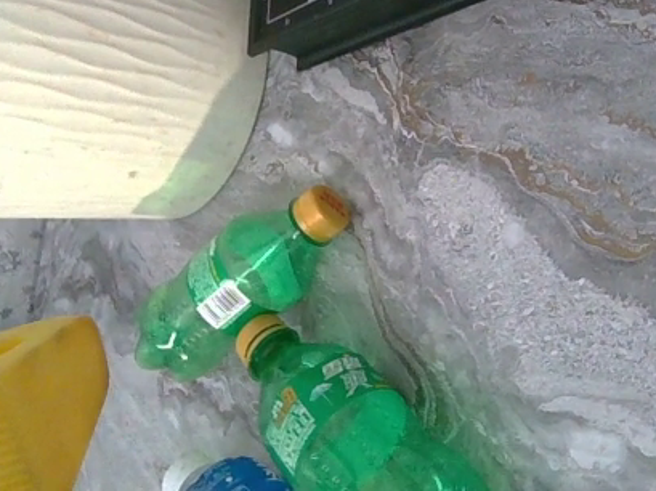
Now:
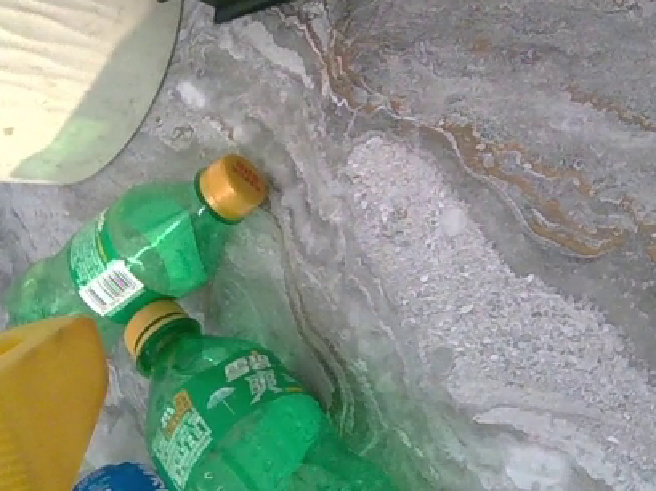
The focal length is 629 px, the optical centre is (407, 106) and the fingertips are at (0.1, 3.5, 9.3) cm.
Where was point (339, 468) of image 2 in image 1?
[423, 450]
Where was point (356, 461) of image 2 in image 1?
[439, 446]
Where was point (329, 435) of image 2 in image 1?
[414, 425]
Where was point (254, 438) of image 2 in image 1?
[350, 425]
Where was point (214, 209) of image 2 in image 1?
[306, 233]
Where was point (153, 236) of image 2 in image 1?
[254, 260]
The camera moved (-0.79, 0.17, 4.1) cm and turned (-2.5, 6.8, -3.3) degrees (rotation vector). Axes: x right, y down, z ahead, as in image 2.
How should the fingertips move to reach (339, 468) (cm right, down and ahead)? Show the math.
Same point in image 1: (423, 450)
Lens distortion: small
Without the rotation = (423, 450) rotated by (2.5, -6.8, 3.3) degrees = (330, 415)
Parallax in y = 415 - 468 = -53 px
Pixels from centre = 415 - 106 = 309 px
Depth = (focal length * move down - pixels from centre * move ahead) / parallax = (629 * 0.17 - 309 * 4.1) / (-53) = (106.93 - 1266.9) / (-53) = -1159.97 / (-53) = 21.9 cm
Right of the camera ≈ -2.4 cm
Down from the camera ≈ 12.8 cm
Offset = (right, down, depth) - fingertips = (-2.4, 12.8, 21.9) - (0.1, 3.5, 9.3) = (-2.5, 9.3, 12.6) cm
Is that point where the fingertips would close? no
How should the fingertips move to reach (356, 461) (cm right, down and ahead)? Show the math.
Same point in image 1: (439, 446)
Lens distortion: small
Without the rotation = (439, 446) rotated by (2.5, -6.8, 3.3) degrees = (346, 411)
Parallax in y = 411 - 461 = -50 px
Pixels from centre = 411 - 106 = 305 px
Depth = (focal length * move down - pixels from centre * move ahead) / parallax = (629 * 0.17 - 305 * 4.1) / (-50) = (106.93 - 1250.5) / (-50) = -1143.57 / (-50) = 22.9 cm
Right of the camera = (x - centre x) * depth / focal length = (356 - 407) * 22.9 / 629 = -1.9 cm
Down from the camera = (y - centre y) * depth / focal length = (461 - 106) * 22.9 / 629 = 12.9 cm
Offset = (right, down, depth) - fingertips = (-1.9, 12.9, 22.9) - (0.1, 3.5, 9.3) = (-2.0, 9.4, 13.6) cm
Is that point where the fingertips would close? no
